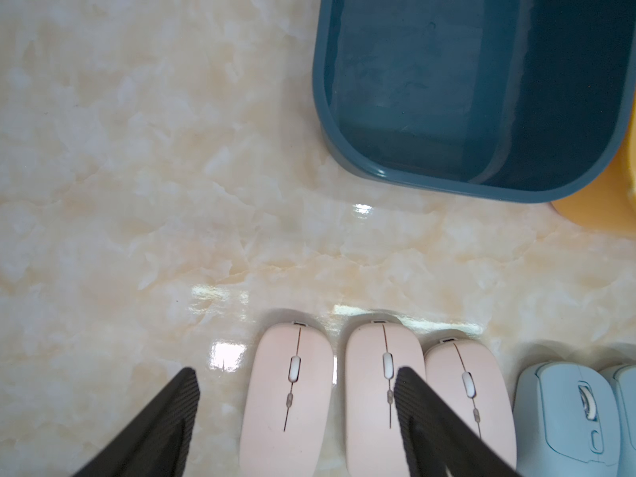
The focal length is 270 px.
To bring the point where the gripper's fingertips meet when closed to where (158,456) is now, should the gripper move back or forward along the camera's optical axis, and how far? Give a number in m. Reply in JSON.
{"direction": "back", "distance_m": 0.027}

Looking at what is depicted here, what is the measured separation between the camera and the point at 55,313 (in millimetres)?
183

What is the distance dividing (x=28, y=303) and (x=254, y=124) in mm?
206

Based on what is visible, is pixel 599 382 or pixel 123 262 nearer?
pixel 123 262

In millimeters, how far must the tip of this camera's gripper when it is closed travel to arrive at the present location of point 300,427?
111

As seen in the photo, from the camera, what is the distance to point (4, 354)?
0.592 ft

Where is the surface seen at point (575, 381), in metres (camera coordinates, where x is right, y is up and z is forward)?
(0.181, -0.094, 0.204)

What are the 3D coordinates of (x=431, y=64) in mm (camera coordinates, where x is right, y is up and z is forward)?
(80, 117, 197)

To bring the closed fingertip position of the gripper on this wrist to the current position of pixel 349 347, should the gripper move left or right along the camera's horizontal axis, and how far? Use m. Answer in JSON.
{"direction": "right", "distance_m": 0.029}

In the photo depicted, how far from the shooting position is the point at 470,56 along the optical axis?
19.9 cm

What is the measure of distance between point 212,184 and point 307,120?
8.2 cm

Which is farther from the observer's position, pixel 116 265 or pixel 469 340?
pixel 469 340

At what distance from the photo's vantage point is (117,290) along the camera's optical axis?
0.614 feet

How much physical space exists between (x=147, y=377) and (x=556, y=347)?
31.5 centimetres

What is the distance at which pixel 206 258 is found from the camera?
19.3 cm

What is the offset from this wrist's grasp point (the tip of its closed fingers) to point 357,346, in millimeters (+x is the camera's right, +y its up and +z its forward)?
(34, -22, 96)

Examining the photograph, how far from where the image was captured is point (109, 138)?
0.182 m

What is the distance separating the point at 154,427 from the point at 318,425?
0.481 feet

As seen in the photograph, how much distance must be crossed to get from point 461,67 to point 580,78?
66mm

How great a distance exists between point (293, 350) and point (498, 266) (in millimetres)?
165

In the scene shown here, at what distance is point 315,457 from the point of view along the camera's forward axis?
0.187m

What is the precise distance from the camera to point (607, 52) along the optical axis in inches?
6.15

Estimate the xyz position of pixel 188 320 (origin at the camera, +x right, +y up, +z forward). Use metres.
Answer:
(-0.097, -0.057, 0.194)

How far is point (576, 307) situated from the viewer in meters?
0.223
